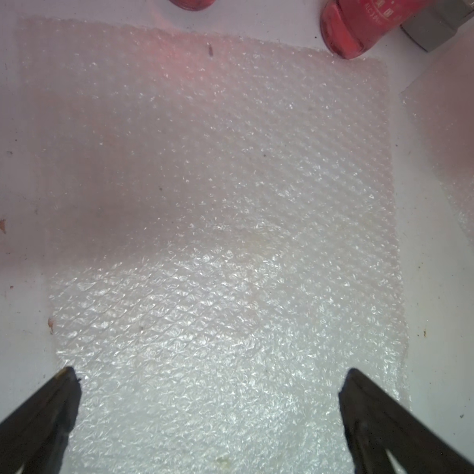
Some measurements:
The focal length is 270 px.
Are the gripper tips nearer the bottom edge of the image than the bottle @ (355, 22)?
yes
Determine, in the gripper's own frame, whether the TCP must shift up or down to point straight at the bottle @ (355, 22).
up
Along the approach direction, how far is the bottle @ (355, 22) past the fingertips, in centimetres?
20.9 cm
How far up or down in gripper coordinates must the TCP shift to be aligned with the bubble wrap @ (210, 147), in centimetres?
up: 5.2 cm
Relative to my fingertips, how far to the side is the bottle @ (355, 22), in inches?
right: 5.0 in
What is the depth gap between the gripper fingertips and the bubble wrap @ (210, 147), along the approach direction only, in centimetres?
14.3 cm
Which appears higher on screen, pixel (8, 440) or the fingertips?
the fingertips
